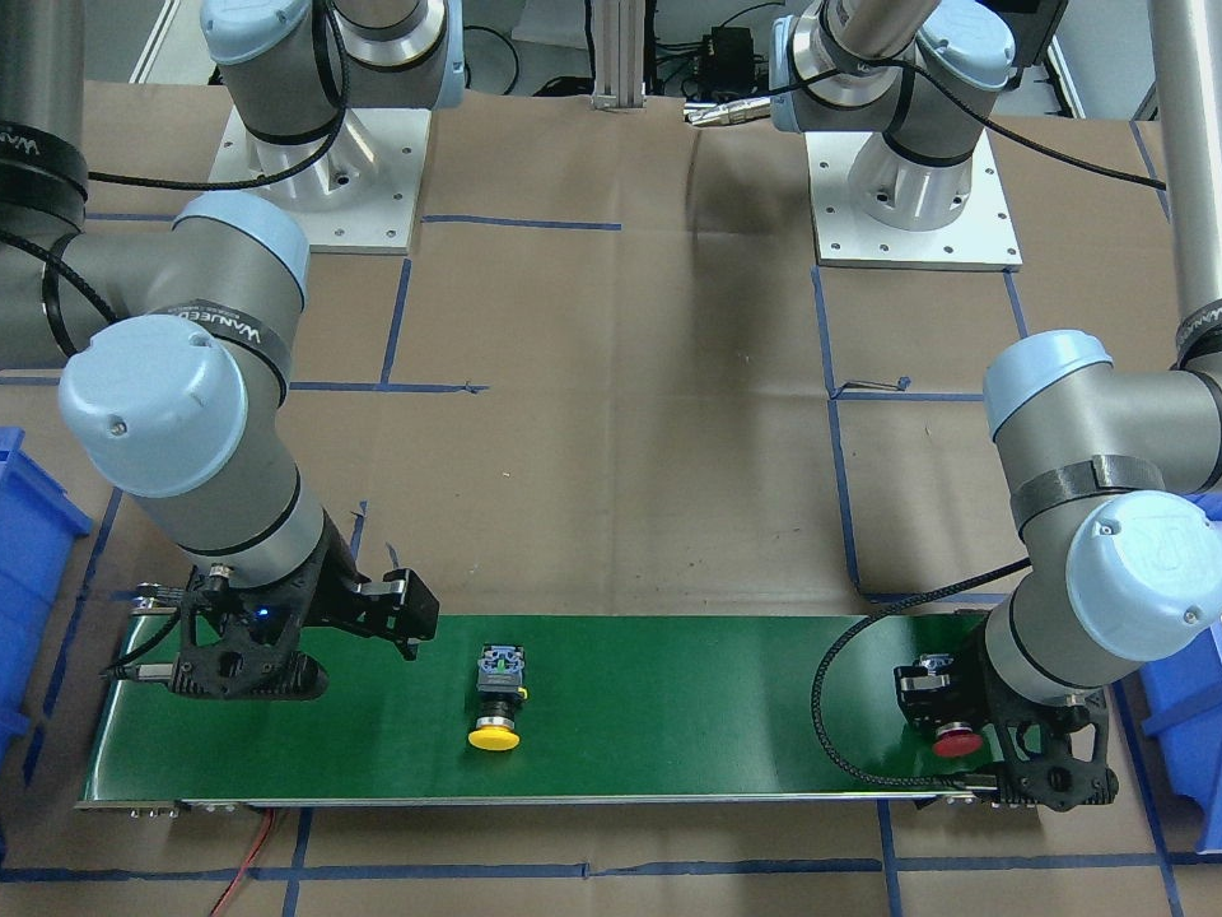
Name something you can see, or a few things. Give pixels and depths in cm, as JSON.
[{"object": "aluminium frame post", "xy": [619, 27], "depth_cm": 108.8}, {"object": "red black wire pair", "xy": [269, 817], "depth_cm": 73.4}]
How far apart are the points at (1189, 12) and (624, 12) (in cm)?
70.5
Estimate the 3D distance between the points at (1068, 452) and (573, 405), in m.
0.58
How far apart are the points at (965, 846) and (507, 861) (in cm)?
38.8
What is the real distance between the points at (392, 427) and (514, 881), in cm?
46.8
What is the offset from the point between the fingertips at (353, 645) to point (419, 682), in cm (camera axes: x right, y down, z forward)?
3.1, 4.4, 6.7
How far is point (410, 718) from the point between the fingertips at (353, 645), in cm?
9.0
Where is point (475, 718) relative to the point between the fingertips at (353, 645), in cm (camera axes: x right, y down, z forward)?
8.2, 6.9, 4.6
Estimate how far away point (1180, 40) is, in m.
0.55
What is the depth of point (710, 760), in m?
0.72
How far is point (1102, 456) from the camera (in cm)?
48.0
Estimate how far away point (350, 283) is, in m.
1.03
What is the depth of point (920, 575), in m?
0.89
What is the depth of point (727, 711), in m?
0.74
